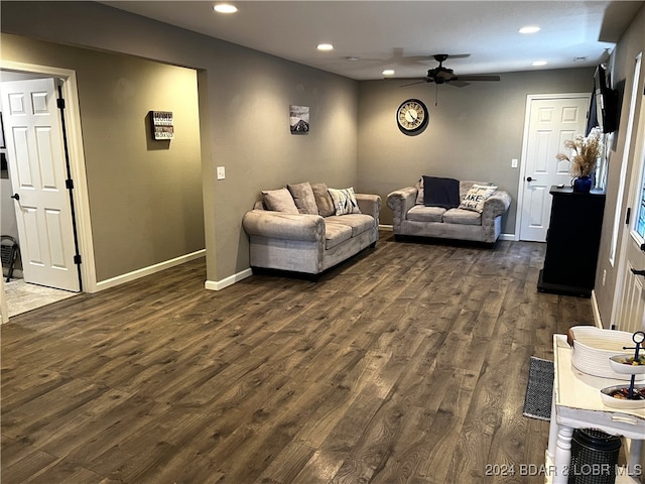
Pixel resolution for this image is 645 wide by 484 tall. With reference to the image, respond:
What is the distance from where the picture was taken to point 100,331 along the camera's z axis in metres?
3.68

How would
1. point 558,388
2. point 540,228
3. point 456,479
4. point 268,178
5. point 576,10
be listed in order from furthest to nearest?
point 540,228, point 268,178, point 576,10, point 456,479, point 558,388

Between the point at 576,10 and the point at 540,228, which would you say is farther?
the point at 540,228

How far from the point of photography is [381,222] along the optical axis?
26.2 feet

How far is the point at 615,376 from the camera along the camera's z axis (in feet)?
5.49

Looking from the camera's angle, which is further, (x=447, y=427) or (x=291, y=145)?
(x=291, y=145)

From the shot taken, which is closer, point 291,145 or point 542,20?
point 542,20

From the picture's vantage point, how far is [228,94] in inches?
184

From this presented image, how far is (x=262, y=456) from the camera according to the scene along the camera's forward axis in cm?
223

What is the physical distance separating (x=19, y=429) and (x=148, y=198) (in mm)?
3151

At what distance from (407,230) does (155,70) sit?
3.91 meters

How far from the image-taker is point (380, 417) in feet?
8.34

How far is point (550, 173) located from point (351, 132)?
3.09 metres

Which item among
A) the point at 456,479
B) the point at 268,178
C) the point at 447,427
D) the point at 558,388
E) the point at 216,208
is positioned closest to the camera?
the point at 558,388

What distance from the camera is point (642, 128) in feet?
9.14

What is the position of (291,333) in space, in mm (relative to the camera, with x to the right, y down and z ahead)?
(-241, 717, 3672)

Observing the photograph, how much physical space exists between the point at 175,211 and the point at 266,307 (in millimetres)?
2080

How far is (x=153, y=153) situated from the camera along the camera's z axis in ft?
17.2

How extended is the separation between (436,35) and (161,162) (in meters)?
3.24

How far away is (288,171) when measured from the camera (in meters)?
5.93

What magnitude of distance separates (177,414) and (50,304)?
246cm

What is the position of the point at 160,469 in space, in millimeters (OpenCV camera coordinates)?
(-739, 1038, 2135)

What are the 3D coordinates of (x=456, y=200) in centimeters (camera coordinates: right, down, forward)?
(197, -62, 691)
